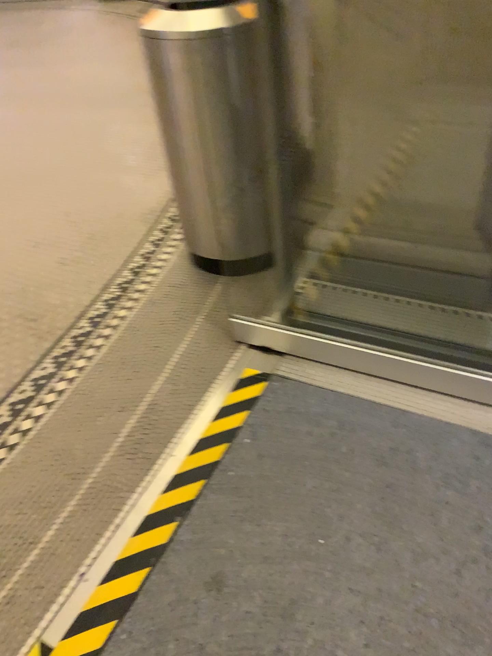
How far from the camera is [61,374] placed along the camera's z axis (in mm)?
2035

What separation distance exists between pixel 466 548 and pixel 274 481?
20.8 inches

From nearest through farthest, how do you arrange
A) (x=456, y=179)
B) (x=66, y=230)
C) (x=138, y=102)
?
(x=456, y=179)
(x=66, y=230)
(x=138, y=102)

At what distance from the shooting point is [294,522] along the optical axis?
57.7 inches

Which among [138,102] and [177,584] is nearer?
[177,584]

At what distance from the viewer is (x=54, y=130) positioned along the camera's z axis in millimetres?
4359

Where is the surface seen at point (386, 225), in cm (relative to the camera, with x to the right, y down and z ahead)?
(56, -38, 214)

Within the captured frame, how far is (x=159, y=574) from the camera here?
1.40 metres

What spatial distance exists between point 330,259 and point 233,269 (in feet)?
1.46

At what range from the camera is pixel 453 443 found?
1608 millimetres

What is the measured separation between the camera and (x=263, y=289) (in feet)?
7.70

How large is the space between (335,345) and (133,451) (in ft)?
2.51

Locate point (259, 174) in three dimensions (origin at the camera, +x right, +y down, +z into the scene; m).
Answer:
(0.05, -0.57, 2.12)

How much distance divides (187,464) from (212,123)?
1219mm

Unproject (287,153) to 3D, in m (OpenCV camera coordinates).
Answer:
(0.16, -0.65, 2.12)

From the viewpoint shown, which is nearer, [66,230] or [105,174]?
[66,230]

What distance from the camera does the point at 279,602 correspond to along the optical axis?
131cm

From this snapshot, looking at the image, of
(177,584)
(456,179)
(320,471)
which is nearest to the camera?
(177,584)

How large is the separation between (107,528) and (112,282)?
1277 mm

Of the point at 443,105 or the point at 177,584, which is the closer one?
the point at 177,584

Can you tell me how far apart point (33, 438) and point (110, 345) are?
0.48 meters

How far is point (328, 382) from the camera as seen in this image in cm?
186

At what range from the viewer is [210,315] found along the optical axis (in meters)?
2.23
